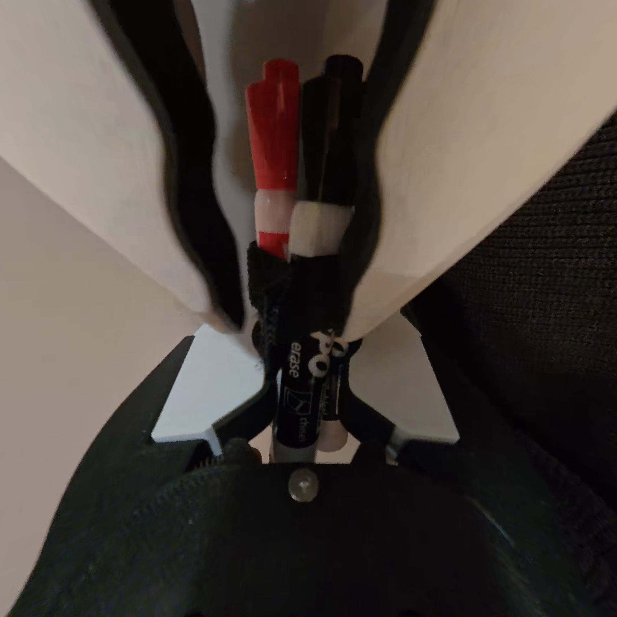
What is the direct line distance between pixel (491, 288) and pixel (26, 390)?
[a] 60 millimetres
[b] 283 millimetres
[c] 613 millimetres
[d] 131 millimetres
[b]
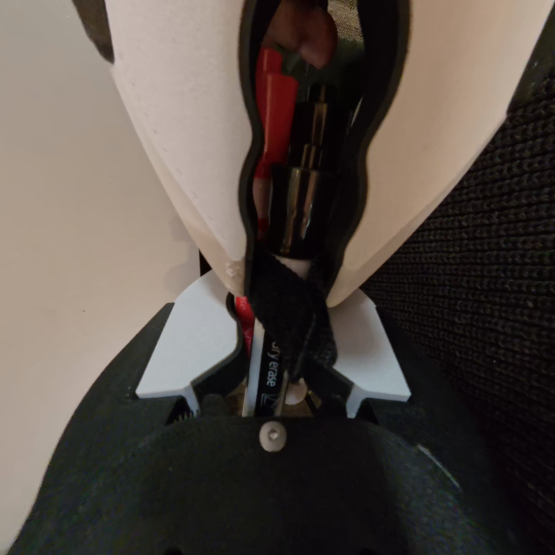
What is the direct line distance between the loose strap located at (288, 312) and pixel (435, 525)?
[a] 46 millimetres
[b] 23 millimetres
[a]
